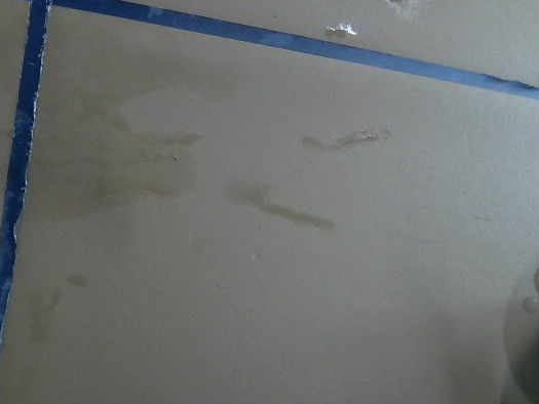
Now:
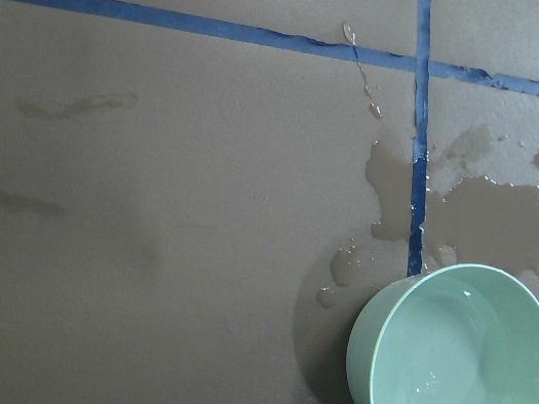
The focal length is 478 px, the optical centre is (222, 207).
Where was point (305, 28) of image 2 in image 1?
[517, 74]
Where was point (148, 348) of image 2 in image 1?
[394, 341]
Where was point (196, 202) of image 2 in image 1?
[432, 221]
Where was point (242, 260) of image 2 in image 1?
[466, 271]
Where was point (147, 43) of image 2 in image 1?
[397, 87]
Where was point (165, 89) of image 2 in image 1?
[410, 126]
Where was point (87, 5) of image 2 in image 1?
[353, 55]
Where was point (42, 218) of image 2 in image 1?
[319, 232]
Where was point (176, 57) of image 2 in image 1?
[418, 99]
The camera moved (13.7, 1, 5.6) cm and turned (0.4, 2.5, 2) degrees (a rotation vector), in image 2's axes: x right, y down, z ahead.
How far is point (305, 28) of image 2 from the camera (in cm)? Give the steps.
Match in image 1: (517, 74)
Lens distortion: small
With the camera's turn undone = (517, 74) rotated by (-0.4, -2.5, -2) degrees = (484, 71)
Shift in x = 484 − 305 = 179 px
Pixels from centre = 484 − 222 = 262 px
Depth = (focal length × move right − pixels from centre × move ahead) / shift = (478 × 13.7 − 262 × 5.6) / 179 = (6548.6 − 1467.2) / 179 = 5081.4 / 179 = 28.4 cm
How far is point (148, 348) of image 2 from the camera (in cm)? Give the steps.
Match in image 1: (394, 341)
Lens distortion: small
With the camera's turn undone = (394, 341) rotated by (-0.4, -2.5, -2) degrees = (376, 337)
Shift in x = 376 − 148 = 228 px
Pixels from centre = 376 − 222 = 154 px
Depth = (focal length × move right − pixels from centre × move ahead) / shift = (478 × 13.7 − 154 × 5.6) / 228 = (6548.6 − 862.4) / 228 = 5686.2 / 228 = 24.9 cm
